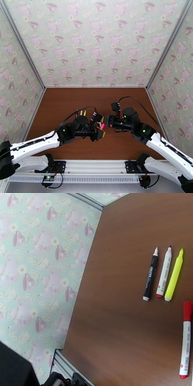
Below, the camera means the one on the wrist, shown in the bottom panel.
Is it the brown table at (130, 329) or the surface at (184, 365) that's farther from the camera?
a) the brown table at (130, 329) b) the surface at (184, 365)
a
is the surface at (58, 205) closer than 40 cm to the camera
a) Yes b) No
b
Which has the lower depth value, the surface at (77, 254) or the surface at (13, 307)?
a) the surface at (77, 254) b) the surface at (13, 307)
b
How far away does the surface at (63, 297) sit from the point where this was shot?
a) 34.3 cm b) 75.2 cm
b
